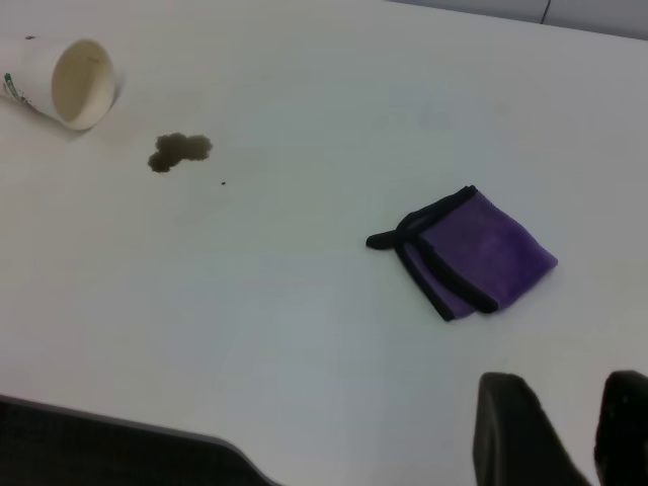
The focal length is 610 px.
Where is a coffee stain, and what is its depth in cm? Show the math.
Location: (178, 151)
Edges: (149, 158), (209, 139)
Span in the image = √((209 - 149)² + (158 - 139)²) = 63 px
Actual span ≈ 6.2 cm
Depth = focal length · actual span / span in the image = 610 · 6.2 / 63 = 60.0 cm
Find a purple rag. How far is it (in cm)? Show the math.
Location: (476, 251)
Edges: (418, 210), (514, 302)
Span in the image = √((514 - 418)² + (302 - 210)²) = 133 px
Actual span ≈ 11.9 cm
Depth = focal length · actual span / span in the image = 610 · 11.9 / 133 = 54.6 cm
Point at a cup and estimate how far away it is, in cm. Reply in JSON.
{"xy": [63, 77], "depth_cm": 60.5}
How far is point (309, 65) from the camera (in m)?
0.693
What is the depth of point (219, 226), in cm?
57.1
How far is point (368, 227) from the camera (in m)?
0.573
